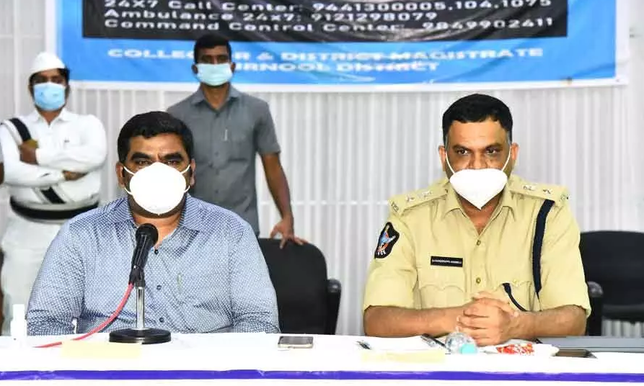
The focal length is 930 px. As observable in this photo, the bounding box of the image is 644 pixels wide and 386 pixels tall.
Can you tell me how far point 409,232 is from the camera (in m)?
2.72

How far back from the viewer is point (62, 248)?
253cm

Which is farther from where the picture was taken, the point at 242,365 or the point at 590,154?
the point at 590,154

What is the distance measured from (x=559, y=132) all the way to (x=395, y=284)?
9.63 ft

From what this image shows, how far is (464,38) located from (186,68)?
1.53 meters

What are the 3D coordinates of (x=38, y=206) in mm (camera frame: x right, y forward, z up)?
(-1325, 4362, -62)

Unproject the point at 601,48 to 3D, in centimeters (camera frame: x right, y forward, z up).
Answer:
(151, 505, 78)

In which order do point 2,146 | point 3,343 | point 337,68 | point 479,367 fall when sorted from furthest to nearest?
point 337,68 > point 2,146 > point 3,343 > point 479,367

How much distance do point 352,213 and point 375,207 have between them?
0.45 feet

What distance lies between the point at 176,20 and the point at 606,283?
8.86 ft

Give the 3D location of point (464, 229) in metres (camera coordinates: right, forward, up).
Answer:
(0.41, 2.68, -0.10)

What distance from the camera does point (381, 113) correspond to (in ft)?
17.4

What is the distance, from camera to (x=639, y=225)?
5.26 metres

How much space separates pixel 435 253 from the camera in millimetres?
2671

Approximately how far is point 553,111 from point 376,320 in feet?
9.94

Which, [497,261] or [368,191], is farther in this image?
[368,191]

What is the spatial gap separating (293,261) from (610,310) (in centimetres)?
189

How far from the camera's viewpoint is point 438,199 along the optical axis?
2.75 meters

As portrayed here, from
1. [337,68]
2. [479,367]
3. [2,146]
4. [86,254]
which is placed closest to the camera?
[479,367]

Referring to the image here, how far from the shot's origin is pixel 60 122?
4467mm

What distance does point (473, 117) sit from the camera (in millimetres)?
2579

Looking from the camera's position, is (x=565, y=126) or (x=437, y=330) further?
(x=565, y=126)

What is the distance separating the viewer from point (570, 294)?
8.25ft
